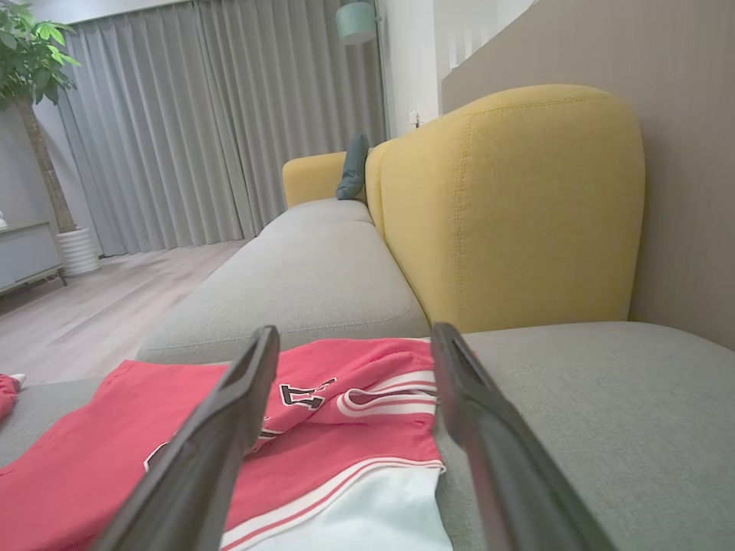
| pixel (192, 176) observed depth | 12.1 ft |
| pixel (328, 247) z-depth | 3.8 ft |
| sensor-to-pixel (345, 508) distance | 0.8 ft |
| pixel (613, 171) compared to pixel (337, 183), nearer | Pixel (613, 171) |
